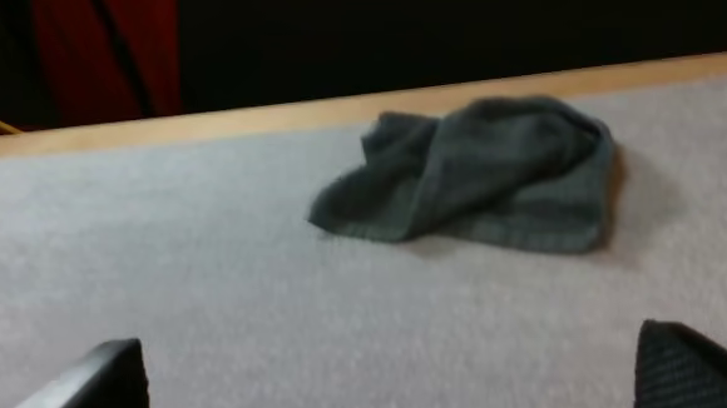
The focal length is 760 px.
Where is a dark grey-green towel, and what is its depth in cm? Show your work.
Pixel: (504, 172)
Endpoints: (366, 162), (609, 178)
Span in the image = sqrt((609 - 366)**2 + (178 - 162)**2) = 244 px
Real span ~ 18.9 cm
Depth = focal length * real span / span in the image = 760 * 18.9 / 244 = 58.9 cm
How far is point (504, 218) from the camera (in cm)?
57.9
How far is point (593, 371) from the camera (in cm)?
45.4
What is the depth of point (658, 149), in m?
0.615
